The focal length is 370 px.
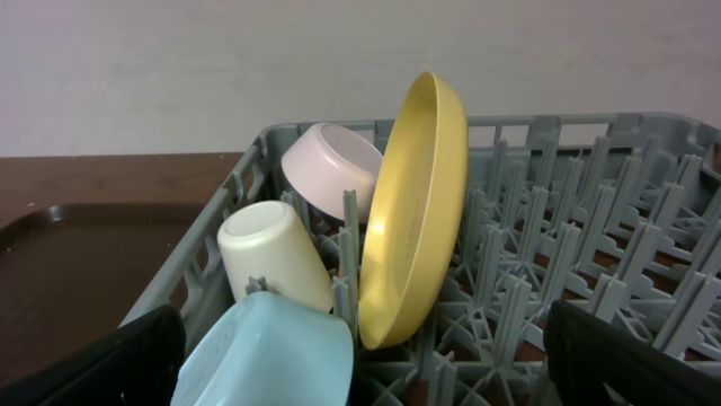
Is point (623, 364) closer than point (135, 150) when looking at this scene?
Yes

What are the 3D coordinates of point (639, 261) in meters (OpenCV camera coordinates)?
(0.232, 0.049, 0.297)

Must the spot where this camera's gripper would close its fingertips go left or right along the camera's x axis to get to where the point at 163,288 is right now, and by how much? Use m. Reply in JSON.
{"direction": "left", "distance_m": 0.112}

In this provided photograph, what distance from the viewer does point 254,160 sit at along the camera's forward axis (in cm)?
38.1

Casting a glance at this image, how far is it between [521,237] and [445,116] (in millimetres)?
252

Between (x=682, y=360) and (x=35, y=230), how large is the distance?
658 mm

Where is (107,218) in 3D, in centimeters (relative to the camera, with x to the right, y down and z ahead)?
(-31.7, 2.2, 46.1)

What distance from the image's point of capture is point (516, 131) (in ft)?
1.526

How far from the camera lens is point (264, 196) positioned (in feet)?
1.313

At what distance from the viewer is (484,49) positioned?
1.741ft

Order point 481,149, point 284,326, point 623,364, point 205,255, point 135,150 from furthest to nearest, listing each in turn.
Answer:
1. point 135,150
2. point 481,149
3. point 205,255
4. point 284,326
5. point 623,364

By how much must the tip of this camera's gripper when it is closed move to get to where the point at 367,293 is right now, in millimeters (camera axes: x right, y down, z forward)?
(8, 29, 159)

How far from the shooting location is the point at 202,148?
636mm

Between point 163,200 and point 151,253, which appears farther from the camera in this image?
point 163,200

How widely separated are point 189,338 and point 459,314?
0.197 meters

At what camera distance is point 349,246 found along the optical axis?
10.17 inches

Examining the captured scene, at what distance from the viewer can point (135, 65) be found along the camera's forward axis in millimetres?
573

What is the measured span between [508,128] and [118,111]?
24.27 inches

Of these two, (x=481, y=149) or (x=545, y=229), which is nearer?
(x=545, y=229)

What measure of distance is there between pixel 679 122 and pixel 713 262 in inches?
7.36

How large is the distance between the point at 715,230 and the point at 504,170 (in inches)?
7.84

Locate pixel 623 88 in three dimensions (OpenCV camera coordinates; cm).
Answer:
(40.1, -17.0, 54.5)

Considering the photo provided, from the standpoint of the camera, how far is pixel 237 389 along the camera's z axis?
13.4 cm

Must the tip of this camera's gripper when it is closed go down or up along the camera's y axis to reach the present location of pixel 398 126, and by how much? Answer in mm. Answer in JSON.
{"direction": "up", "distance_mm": 97}

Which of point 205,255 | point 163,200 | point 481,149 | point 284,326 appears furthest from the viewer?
point 163,200

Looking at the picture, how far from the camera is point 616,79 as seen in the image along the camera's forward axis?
540 millimetres

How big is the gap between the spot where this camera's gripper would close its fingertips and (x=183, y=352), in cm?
4.6
